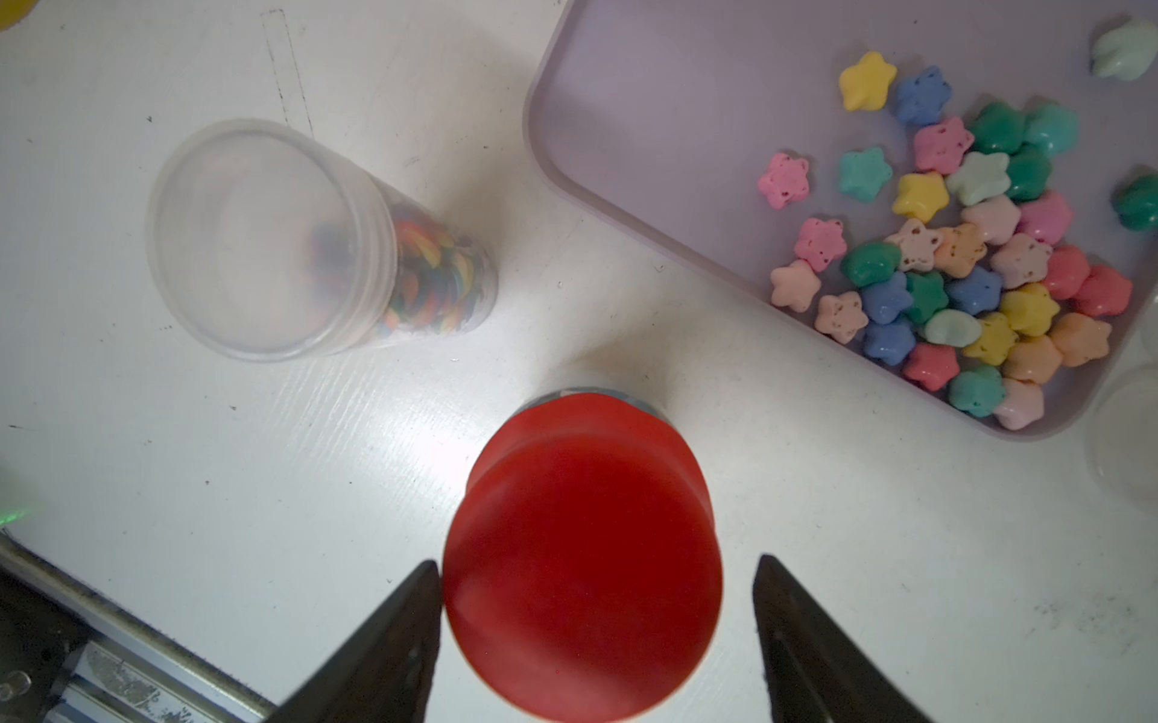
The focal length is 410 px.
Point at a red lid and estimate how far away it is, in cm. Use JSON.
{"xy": [585, 573], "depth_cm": 9.0}
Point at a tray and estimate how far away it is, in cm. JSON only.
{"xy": [673, 88], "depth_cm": 20.4}
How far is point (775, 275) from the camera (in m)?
0.20
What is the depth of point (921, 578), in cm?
22.1
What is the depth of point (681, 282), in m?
0.21
